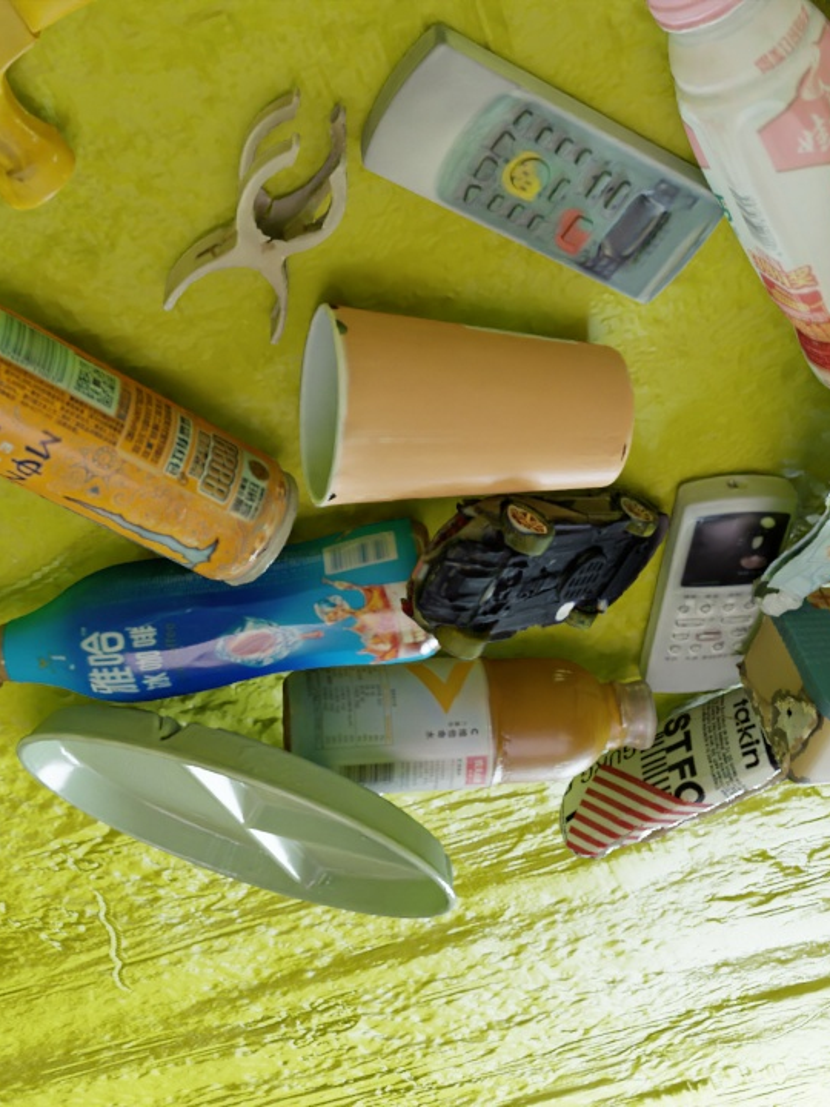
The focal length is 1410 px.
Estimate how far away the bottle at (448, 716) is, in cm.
72.2
